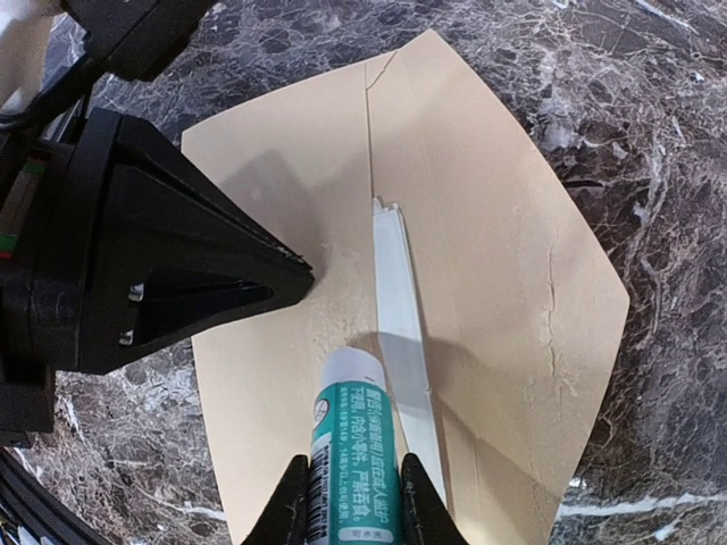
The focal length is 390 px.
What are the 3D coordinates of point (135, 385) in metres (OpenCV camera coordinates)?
(-0.109, 0.057, 0.170)

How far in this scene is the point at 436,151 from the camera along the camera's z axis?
132mm

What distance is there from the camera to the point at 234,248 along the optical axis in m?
0.100

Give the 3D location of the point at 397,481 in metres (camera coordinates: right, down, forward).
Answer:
(0.010, 0.048, 0.080)

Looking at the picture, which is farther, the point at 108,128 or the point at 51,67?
the point at 51,67

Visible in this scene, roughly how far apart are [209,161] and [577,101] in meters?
0.155

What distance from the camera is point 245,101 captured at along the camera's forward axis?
0.162m

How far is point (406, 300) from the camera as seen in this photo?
0.428 feet

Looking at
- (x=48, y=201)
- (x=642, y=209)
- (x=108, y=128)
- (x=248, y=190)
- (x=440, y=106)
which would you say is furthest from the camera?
(x=248, y=190)

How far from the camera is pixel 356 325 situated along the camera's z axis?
0.135 m

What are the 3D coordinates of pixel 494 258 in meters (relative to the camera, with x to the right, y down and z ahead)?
(0.047, -0.005, 0.123)

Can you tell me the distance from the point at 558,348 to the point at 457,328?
3.5 cm

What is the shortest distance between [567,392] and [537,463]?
27 millimetres

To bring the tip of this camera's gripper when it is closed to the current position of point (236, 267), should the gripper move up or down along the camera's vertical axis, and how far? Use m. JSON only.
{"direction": "up", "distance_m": 0.054}

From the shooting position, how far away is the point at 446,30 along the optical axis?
0.446ft

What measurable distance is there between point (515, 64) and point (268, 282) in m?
0.122

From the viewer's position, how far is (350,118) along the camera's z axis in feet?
0.472

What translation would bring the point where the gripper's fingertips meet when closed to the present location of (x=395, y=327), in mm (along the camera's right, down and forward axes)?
(14, -34, 37)

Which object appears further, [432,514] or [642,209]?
[642,209]

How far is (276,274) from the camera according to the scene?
0.119 m

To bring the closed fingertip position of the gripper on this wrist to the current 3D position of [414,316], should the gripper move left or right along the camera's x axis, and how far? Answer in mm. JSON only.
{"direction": "right", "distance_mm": 20}

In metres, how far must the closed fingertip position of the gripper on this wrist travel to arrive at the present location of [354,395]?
0.021

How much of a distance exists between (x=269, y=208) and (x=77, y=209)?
92 mm

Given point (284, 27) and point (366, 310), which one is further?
point (284, 27)

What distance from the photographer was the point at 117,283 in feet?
0.258

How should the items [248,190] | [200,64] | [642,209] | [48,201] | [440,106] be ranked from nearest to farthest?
1. [48,201]
2. [642,209]
3. [440,106]
4. [248,190]
5. [200,64]

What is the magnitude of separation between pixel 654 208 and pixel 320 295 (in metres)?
0.126
